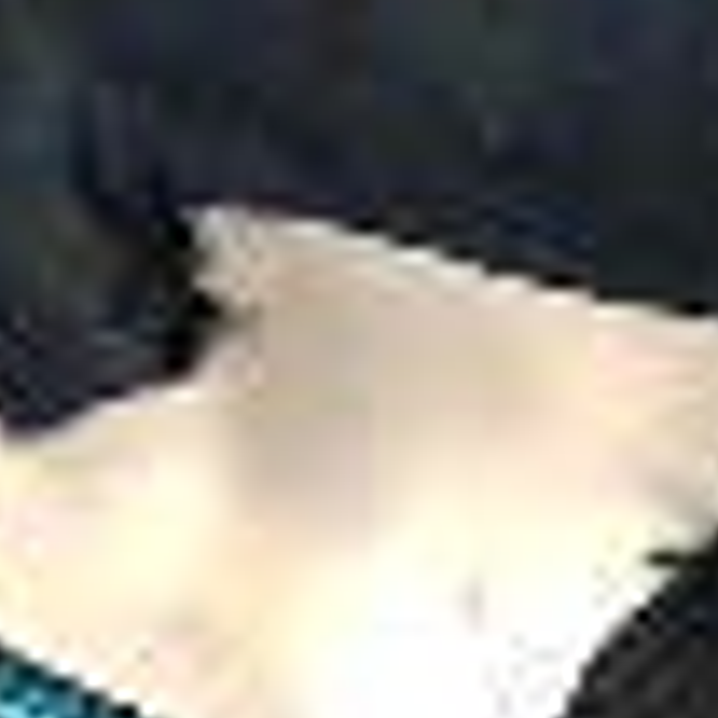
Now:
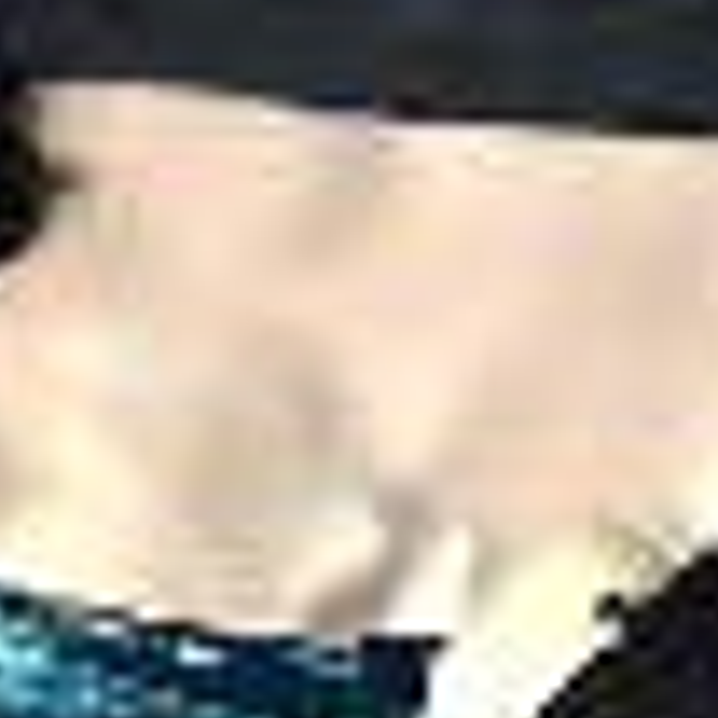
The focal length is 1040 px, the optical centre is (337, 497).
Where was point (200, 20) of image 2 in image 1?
[387, 167]
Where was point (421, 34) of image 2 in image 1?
[632, 214]
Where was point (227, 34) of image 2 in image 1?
[418, 187]
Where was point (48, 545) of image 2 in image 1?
[152, 666]
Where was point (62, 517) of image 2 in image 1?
[170, 641]
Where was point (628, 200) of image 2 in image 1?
out of view
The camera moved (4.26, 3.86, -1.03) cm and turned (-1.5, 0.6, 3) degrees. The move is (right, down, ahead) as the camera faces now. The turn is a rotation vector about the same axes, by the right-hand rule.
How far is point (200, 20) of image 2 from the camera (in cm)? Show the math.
Match in image 1: (387, 167)
Lens distortion: too large to triangulate
Depth by eye ≈ 29.4 cm
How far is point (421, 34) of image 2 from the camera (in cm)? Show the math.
Match in image 1: (632, 214)
Lens distortion: too large to triangulate
Depth by eye ≈ 27.0 cm
